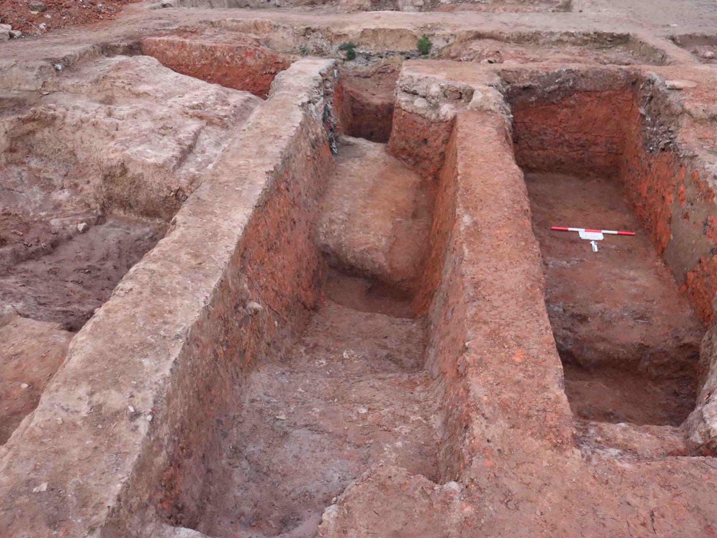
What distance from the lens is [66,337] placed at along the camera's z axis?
248 cm

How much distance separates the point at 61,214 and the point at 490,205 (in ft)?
9.87

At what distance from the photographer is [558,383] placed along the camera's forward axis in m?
2.19

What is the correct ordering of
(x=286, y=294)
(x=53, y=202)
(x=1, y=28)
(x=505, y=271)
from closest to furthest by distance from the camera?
(x=505, y=271)
(x=286, y=294)
(x=53, y=202)
(x=1, y=28)

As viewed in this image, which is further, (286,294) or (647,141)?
(647,141)

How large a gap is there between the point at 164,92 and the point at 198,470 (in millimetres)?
3552

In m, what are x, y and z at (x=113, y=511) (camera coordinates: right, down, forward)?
(-0.73, 0.72, 1.62)

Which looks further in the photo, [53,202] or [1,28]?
[1,28]

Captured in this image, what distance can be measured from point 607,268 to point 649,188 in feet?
3.08

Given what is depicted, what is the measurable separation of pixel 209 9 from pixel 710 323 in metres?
7.18

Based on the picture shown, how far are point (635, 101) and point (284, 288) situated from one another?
3.76m

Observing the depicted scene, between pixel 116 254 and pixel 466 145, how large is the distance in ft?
8.44

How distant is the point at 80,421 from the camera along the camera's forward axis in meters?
1.81

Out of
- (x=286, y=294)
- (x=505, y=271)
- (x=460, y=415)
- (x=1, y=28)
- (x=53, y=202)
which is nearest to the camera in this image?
(x=460, y=415)

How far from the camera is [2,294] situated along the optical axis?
115 inches

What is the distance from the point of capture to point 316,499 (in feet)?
7.24

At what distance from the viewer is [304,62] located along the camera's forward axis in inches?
205

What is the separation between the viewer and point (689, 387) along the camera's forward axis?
3.35 metres

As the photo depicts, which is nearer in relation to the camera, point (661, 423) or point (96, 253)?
point (661, 423)

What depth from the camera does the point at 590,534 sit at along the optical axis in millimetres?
1729

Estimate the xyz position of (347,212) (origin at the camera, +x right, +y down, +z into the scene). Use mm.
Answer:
(-88, -437, 4198)

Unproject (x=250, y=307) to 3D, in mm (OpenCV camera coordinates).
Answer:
(-555, 200, 2806)

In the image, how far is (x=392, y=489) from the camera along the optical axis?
6.13 feet
